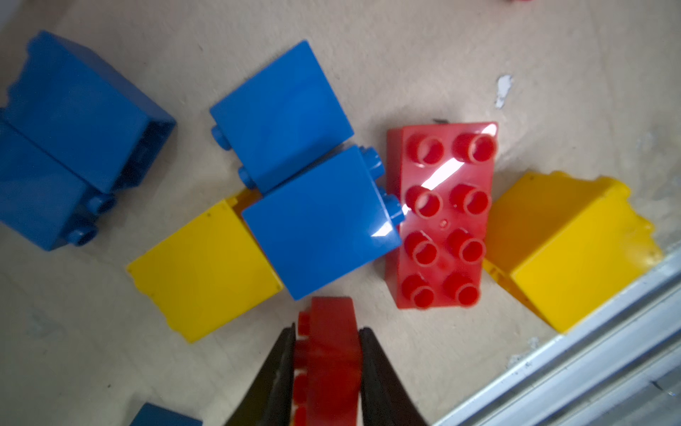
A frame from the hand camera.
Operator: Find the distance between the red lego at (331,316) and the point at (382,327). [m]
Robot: Straight line: 0.034m.
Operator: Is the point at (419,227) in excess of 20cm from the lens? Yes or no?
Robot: No
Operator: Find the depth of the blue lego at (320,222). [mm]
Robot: Depth: 70mm.
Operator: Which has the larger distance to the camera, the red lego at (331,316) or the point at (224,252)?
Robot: The red lego at (331,316), it's more distant.
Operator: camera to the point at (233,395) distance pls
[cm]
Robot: About 12.2cm from the camera.
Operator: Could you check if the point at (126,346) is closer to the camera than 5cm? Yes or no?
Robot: No
